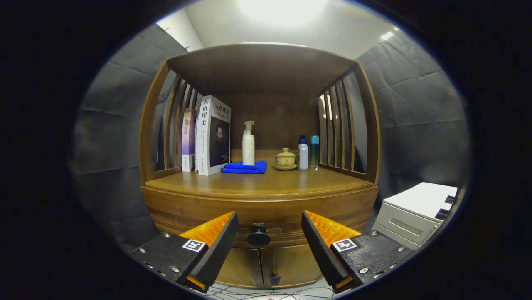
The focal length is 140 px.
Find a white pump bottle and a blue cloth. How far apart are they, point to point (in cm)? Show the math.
White pump bottle: at (248, 138), depth: about 46.3 cm
Blue cloth: at (233, 167), depth: about 41.8 cm
Difference in the image plane: about 11.8 cm
Depth difference = 46.3 - 41.8 = 4.5 cm
Straight-line distance = sqrt(difference in the image plane^2 + depth difference^2) = sqrt(11.8^2 + 4.5^2) = 12.6 cm
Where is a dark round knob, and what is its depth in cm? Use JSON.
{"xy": [259, 238], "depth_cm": 17.9}
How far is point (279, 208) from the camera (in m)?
0.218
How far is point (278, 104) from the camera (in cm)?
57.4
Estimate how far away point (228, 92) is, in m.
0.527
